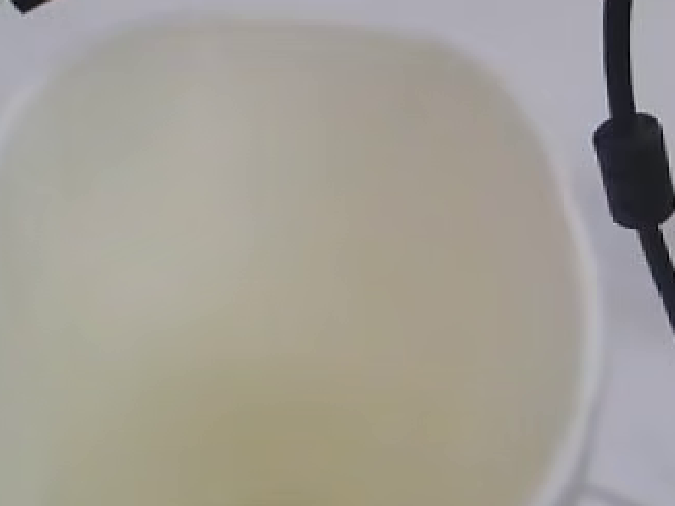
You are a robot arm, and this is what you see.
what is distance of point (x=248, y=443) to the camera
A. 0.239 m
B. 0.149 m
B. 0.149 m
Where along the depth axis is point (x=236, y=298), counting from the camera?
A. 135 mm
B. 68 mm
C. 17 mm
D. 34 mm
A. 135 mm
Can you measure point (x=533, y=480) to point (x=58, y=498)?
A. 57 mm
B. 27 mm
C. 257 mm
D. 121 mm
A. 57 mm
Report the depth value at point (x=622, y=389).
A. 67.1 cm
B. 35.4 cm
B. 35.4 cm
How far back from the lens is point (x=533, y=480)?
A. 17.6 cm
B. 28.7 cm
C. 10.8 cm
C. 10.8 cm
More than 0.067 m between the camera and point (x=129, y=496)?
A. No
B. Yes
B. Yes
